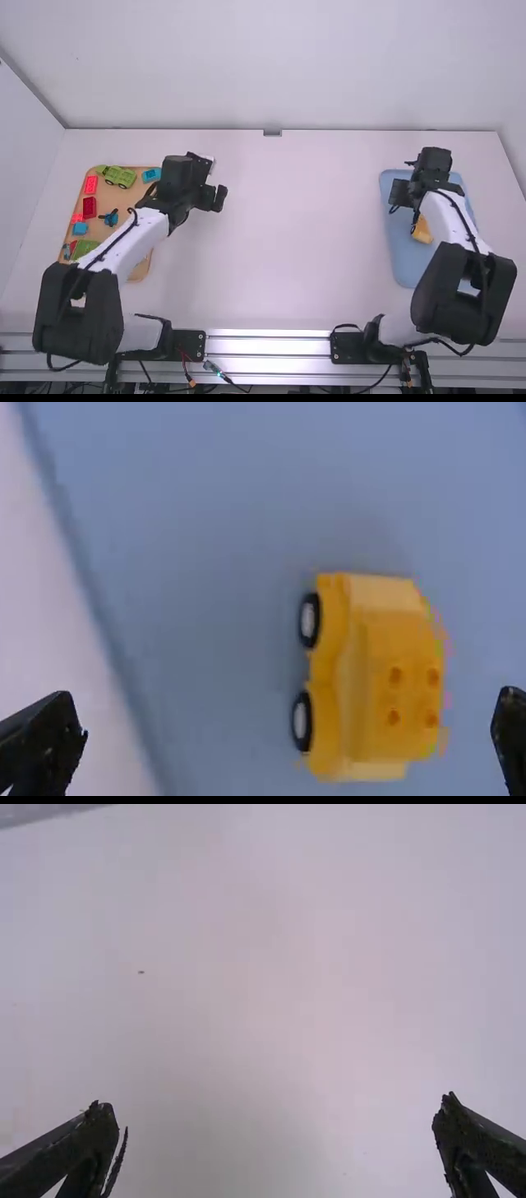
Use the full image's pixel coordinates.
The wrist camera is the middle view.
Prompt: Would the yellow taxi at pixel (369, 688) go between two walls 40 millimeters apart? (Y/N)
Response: N

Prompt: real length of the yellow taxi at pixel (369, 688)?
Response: ~90 millimeters

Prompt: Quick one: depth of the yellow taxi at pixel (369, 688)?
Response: ~170 millimeters

